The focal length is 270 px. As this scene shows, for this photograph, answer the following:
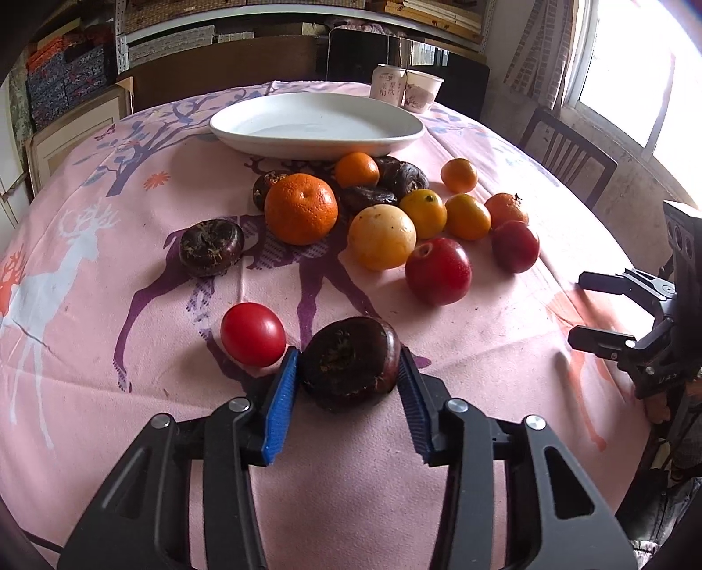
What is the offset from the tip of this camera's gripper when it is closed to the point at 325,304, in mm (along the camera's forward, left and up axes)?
(19, 12, 26)

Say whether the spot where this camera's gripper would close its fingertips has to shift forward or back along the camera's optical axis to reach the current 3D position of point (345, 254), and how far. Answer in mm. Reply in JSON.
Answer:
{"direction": "forward", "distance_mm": 46}

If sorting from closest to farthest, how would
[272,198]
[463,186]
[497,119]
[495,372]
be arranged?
1. [495,372]
2. [272,198]
3. [463,186]
4. [497,119]

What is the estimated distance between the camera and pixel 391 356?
0.333 ft

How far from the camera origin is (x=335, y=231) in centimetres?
18.9

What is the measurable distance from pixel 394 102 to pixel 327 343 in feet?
1.63

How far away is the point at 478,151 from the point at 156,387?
462 mm

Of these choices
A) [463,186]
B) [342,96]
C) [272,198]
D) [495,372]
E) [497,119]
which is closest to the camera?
[495,372]

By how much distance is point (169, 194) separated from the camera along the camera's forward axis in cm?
19.8

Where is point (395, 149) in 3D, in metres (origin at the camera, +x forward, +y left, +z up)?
(0.235, -0.046, 0.135)

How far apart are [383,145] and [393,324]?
16.1 centimetres

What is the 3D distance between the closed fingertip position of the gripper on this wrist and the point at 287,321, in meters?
0.04

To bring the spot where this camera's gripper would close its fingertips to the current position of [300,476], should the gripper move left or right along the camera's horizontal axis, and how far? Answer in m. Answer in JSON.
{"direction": "left", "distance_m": 0.020}

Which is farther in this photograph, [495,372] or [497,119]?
[497,119]

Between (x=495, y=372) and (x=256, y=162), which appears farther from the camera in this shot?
(x=256, y=162)

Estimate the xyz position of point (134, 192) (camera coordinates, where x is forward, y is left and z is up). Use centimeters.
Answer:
(19.9, 21.8, 9.9)

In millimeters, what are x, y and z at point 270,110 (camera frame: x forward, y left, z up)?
(321, 112, 261)

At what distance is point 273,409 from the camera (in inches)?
3.00

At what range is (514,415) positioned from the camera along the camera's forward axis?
0.371ft

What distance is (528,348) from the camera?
14.1 cm

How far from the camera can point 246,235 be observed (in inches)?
6.97

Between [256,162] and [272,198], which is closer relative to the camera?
[272,198]

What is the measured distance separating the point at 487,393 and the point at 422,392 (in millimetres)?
65

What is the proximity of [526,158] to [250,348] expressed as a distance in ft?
1.68

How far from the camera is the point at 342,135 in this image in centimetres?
29.4

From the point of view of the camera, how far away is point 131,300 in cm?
13.2

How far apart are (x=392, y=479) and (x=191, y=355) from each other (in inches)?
4.47
